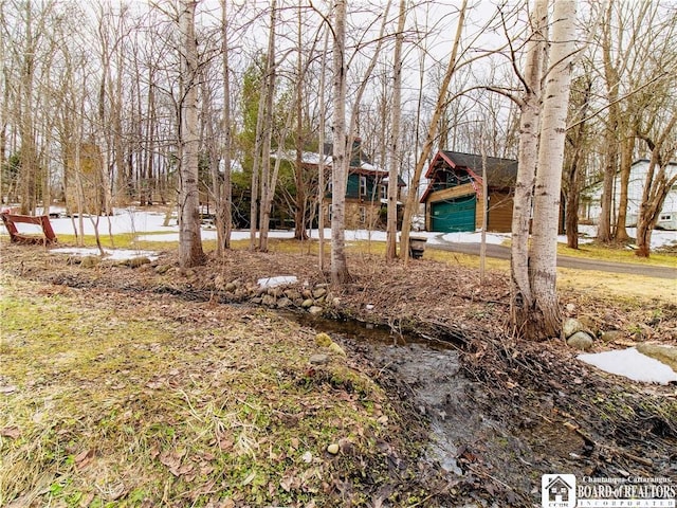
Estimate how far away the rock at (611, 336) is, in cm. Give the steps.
Endpoints: (600, 336), (623, 334)
Physical size ≈ 28.9 cm
Size in the image = √((623 - 600)² + (336 - 334)²) = 23 px
Focal length ≈ 330 px
Distance = focal length · physical size / size in the image = 330 · 28.9 / 23 = 414.7 cm
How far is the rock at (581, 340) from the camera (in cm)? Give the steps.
Endpoints: (566, 341), (593, 341)
Physical size ≈ 33.4 cm
Size in the image = 593 - 566 = 27 px
Distance = focal length · physical size / size in the image = 330 · 33.4 / 27 = 408.2 cm
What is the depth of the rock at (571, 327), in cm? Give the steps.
Endpoints: (567, 318), (567, 339)
Physical size ≈ 27.2 cm
Size in the image = 339 - 318 = 21 px
Distance = focal length · physical size / size in the image = 330 · 27.2 / 21 = 427.4 cm
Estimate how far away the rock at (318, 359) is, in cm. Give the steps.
Endpoints: (309, 359), (329, 359)
Physical size ≈ 20.7 cm
Size in the image = 329 - 309 = 20 px
Distance = focal length · physical size / size in the image = 330 · 20.7 / 20 = 341.6 cm
